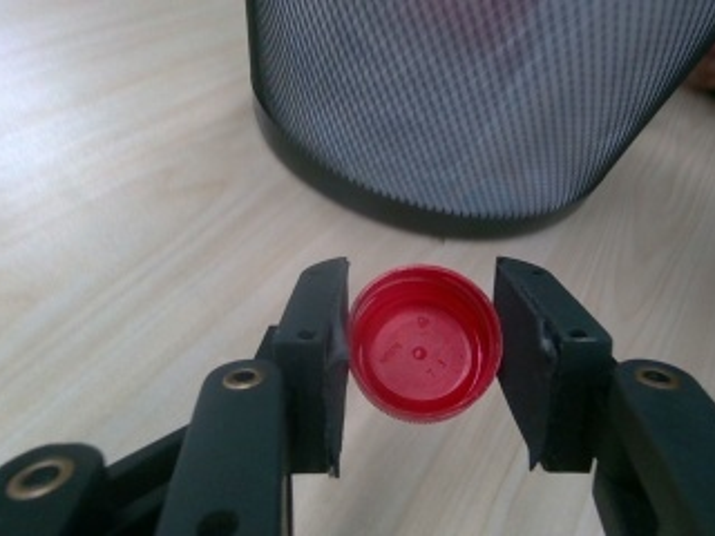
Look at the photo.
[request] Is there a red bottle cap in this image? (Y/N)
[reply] Y
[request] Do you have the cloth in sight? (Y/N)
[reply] N
